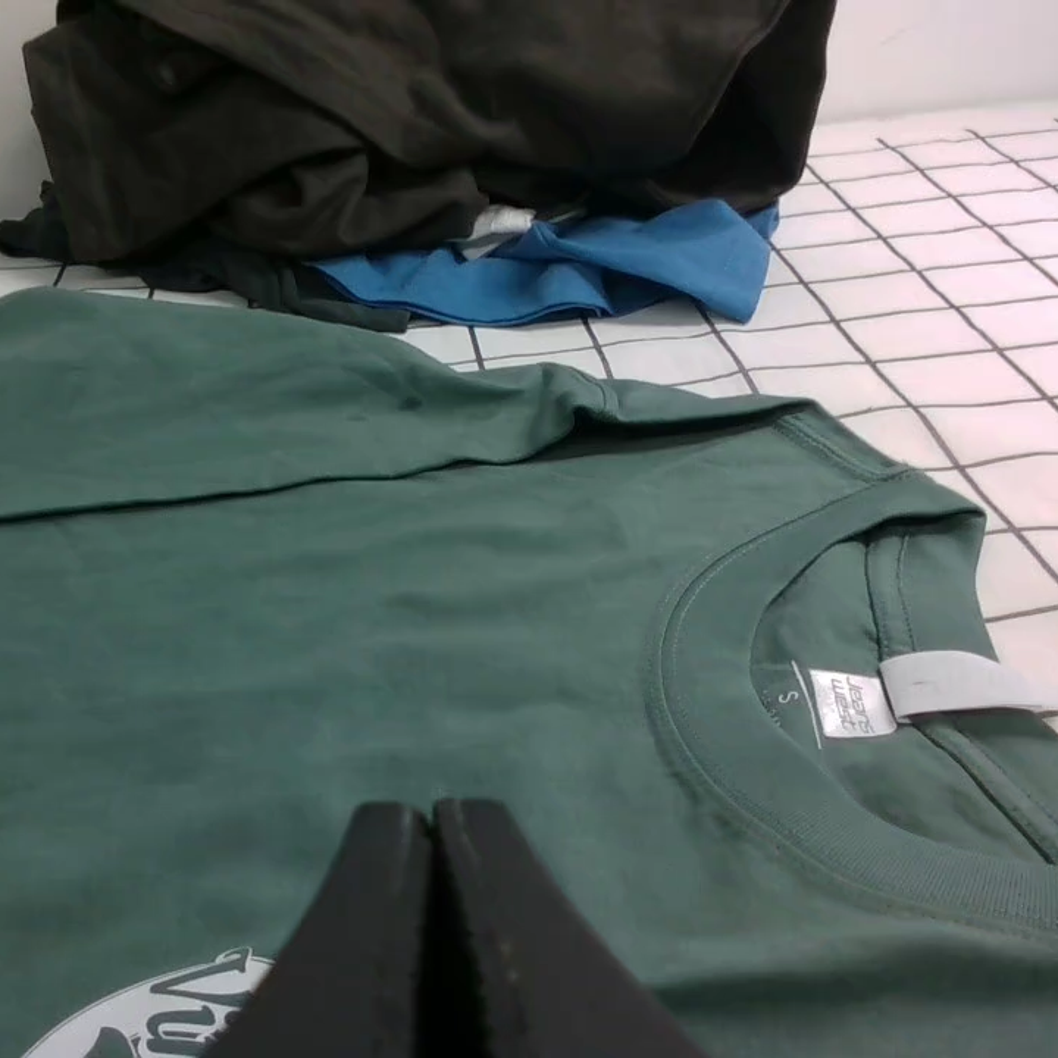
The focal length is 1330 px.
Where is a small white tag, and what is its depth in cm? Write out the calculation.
Position in the image: (853, 703)
Opposite edges: (814, 703), (886, 703)
Size in pixels = 886 - 814 = 72 px
Actual size ~ 1.8 cm
Depth = focal length * actual size / size in pixels = 1330 * 1.8 / 72 = 33.2 cm
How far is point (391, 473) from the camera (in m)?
0.46
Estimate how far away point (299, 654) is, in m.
0.38
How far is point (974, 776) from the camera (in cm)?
31.8
